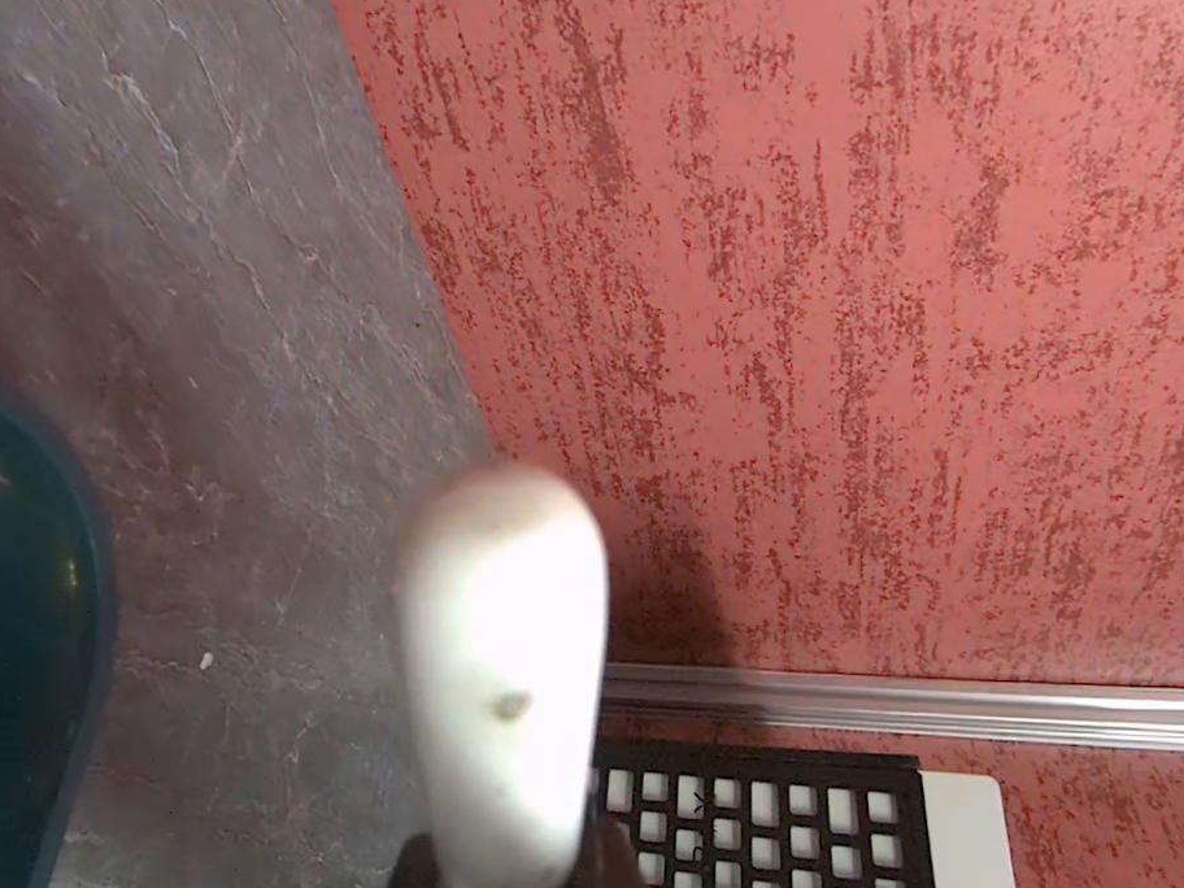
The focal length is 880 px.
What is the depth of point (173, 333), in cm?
31.9
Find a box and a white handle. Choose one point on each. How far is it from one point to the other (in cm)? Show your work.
Box: pixel (33, 543), depth ≈ 19.0 cm
White handle: pixel (512, 678), depth ≈ 6.7 cm
Gap in the image plane ≈ 10.5 cm
Depth gap = 19.0 - 6.7 = 12.3 cm
Straight-line distance = √(gap in the image plane² + depth gap²) = √(10.5² + 12.3²) = 16.2 cm
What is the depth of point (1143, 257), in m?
0.46
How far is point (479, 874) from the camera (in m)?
0.08
